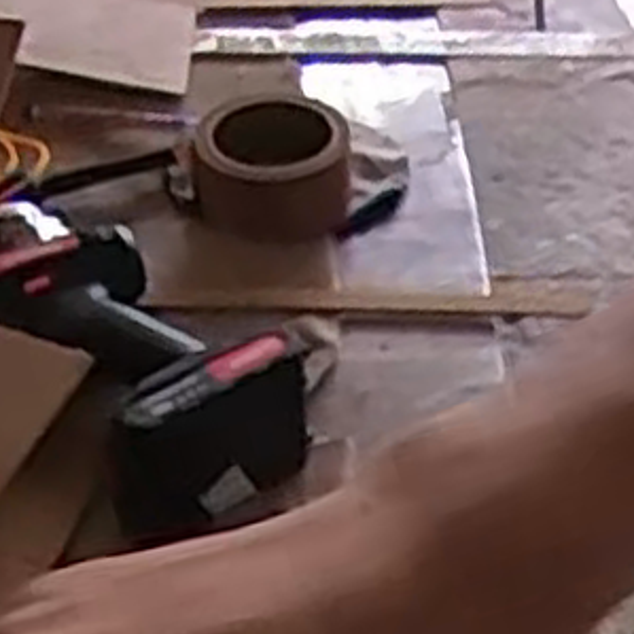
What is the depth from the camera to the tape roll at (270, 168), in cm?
95.0
